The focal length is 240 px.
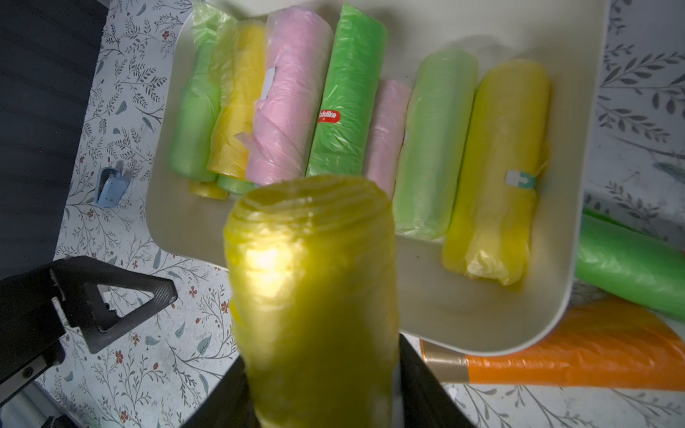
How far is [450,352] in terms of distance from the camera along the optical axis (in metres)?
0.180

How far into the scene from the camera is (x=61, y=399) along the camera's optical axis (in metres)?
0.410

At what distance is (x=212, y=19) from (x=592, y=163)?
360 millimetres

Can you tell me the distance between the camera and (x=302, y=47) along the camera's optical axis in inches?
7.32

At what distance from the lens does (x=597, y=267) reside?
0.530 feet

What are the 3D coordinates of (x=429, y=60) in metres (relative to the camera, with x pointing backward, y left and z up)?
(-0.202, -0.082, 0.118)

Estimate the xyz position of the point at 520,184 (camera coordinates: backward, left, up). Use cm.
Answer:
(-16.7, -13.2, 1.6)

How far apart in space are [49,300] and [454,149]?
0.294m

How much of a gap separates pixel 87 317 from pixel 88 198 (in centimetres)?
39.3

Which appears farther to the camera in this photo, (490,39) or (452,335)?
(490,39)

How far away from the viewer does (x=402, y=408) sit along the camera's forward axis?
7.6 centimetres

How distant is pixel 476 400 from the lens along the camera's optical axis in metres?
0.205

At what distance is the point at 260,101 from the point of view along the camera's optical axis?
0.649ft

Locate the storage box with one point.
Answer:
[463, 296]

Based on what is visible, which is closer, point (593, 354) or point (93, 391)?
point (593, 354)

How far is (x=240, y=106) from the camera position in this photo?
0.209 metres

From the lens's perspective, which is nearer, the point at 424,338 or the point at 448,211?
the point at 424,338
